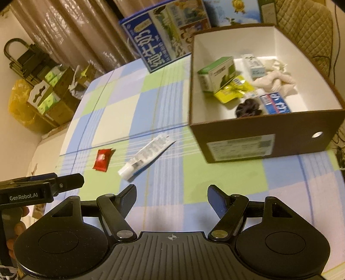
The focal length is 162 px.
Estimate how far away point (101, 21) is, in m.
1.039
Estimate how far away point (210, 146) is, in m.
0.241
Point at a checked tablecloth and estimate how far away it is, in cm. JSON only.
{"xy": [172, 176], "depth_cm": 31.1}
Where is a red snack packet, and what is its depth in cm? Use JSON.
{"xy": [102, 159], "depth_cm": 38.6}
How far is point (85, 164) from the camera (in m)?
0.430
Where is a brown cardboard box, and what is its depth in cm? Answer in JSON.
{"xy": [267, 127], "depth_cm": 18.3}
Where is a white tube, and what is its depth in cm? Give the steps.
Location: (146, 156)
Edge pixels: (121, 177), (169, 136)
Size in pixels = sqrt((169 - 121)**2 + (177 - 136)**2) = 63 px
True size ~ 14.0 cm
Distance from the camera = focal length * true size / size in pixels = 162 * 14.0 / 63 = 36.0 cm
